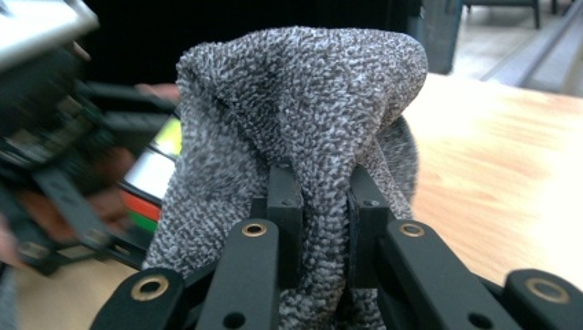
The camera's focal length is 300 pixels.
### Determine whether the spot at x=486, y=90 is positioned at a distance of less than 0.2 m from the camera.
No

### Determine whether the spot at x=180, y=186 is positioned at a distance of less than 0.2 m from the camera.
Yes

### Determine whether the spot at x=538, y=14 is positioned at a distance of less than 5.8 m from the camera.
Yes

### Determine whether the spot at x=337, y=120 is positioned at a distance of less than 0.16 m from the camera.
Yes

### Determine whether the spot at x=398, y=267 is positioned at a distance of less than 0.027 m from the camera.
No

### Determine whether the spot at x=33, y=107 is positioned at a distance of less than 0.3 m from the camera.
Yes

